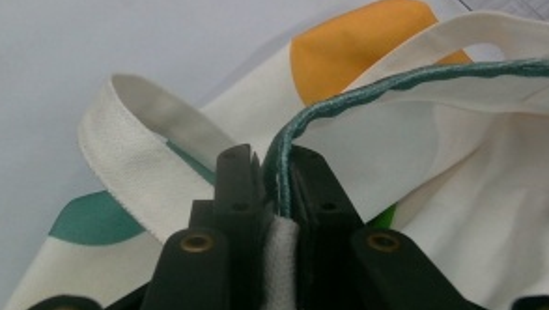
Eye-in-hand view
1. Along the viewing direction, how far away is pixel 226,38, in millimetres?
About 306 mm.
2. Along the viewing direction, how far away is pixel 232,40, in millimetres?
About 306 mm.
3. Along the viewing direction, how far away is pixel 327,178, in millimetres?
About 96 mm.
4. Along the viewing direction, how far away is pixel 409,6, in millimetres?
About 286 mm.
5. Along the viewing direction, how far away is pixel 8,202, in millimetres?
About 228 mm.
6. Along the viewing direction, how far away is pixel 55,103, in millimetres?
About 257 mm.
